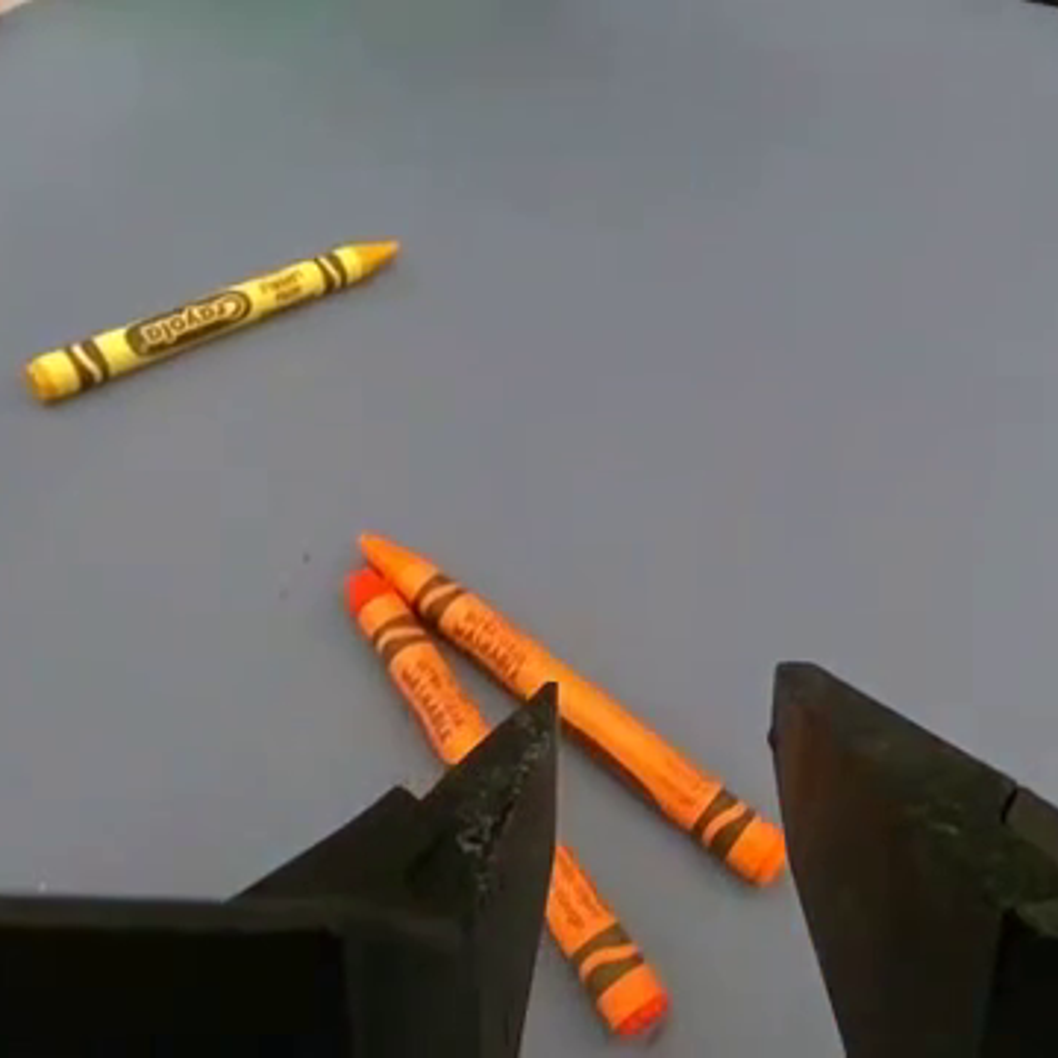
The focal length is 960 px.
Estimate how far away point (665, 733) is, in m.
0.163
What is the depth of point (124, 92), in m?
0.280
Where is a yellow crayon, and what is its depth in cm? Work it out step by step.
Location: (213, 318)
Edges: (31, 385), (399, 251)
Size in pixels = √((399 − 31)² + (385 − 251)²) = 392 px
Actual size ≈ 9.1 cm
Distance = focal length × actual size / size in pixels = 960 × 9.1 / 392 = 22.3 cm
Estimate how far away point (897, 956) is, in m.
0.072
